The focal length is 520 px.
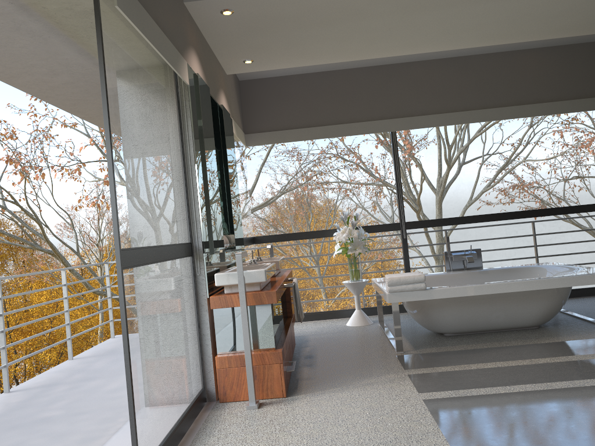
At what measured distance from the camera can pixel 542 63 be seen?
6142mm

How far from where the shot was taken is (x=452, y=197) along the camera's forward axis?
7.72 meters

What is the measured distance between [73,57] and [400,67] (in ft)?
13.3

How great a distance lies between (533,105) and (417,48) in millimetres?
1930

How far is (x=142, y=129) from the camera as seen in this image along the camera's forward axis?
208 inches

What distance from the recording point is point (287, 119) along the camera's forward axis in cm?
627

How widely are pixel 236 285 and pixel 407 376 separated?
53.6 inches

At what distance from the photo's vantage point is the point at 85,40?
300cm

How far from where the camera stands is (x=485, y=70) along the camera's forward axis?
6170mm

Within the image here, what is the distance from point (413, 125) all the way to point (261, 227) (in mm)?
30314

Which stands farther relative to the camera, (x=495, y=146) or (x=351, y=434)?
(x=495, y=146)

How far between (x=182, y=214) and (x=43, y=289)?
1497mm

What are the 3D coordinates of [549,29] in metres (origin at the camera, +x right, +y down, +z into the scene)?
(2.42, -1.81, 4.95)

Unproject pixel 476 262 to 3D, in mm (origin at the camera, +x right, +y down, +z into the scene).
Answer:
(1954, 484, 5615)

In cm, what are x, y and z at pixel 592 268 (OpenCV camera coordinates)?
(267, 45, 466)

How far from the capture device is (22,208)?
507 inches

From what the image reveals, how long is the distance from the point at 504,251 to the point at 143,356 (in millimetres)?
5439

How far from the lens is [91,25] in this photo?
2.81 m

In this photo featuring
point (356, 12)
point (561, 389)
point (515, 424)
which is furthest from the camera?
point (356, 12)

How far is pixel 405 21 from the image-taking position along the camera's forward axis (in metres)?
4.40

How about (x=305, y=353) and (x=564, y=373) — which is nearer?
(x=564, y=373)

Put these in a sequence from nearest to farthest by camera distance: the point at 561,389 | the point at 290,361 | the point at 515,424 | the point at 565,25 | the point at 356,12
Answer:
the point at 515,424
the point at 561,389
the point at 290,361
the point at 356,12
the point at 565,25

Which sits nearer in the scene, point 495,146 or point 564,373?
point 564,373
